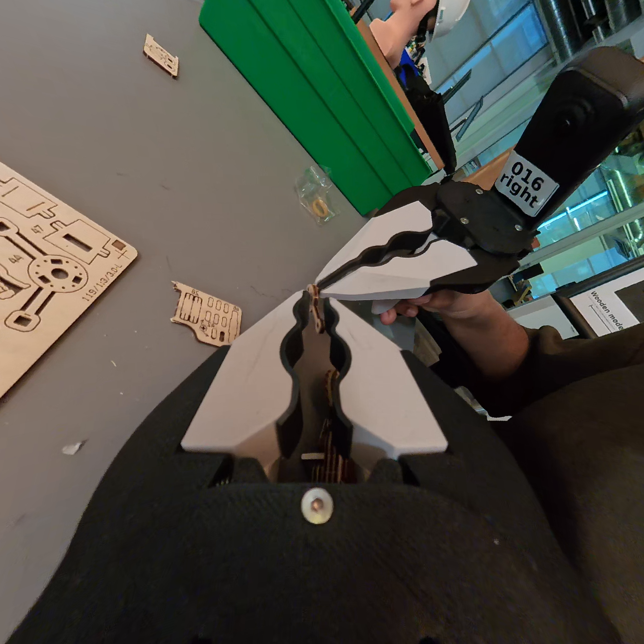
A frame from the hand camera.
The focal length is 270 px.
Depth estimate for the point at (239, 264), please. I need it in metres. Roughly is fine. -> It's about 0.18 metres away.
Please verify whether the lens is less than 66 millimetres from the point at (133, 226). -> no
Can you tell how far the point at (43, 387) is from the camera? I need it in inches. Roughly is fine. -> I'd say 4 inches.
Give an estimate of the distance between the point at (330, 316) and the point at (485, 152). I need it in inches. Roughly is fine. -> Around 244 inches, point to point.
